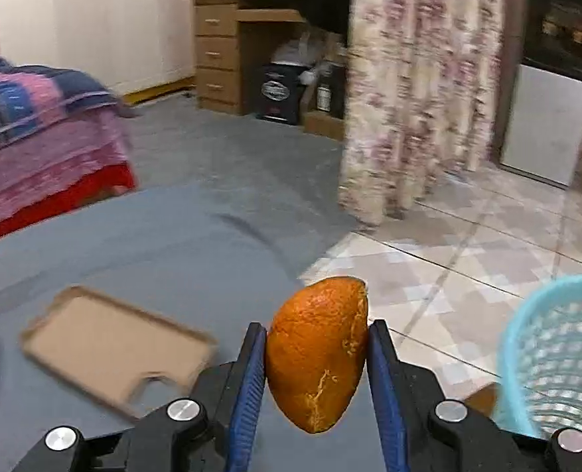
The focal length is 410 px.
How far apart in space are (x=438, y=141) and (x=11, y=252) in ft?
4.118

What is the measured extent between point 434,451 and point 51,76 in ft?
4.371

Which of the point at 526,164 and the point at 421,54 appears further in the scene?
the point at 526,164

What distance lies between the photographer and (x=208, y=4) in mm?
2036

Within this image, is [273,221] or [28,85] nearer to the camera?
[28,85]

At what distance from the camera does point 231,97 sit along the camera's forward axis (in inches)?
88.57

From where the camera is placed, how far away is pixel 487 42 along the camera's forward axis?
4.060 ft

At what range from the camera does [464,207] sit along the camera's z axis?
1.397 metres

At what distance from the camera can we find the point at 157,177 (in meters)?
1.644

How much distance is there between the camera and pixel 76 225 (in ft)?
1.221

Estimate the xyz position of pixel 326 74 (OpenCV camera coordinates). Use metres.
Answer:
(0.170, -0.798, 1.913)

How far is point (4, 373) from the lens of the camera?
23.0 centimetres

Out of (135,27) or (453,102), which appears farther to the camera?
(135,27)

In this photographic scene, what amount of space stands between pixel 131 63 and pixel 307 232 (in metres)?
2.022

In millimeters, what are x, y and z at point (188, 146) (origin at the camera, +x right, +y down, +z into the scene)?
(-504, -437, 1930)

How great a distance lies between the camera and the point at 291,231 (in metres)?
1.282

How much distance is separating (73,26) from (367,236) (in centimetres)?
220.0

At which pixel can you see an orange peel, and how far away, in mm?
(317, 351), 100 mm

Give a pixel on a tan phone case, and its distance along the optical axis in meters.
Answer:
[117, 350], 0.253 meters
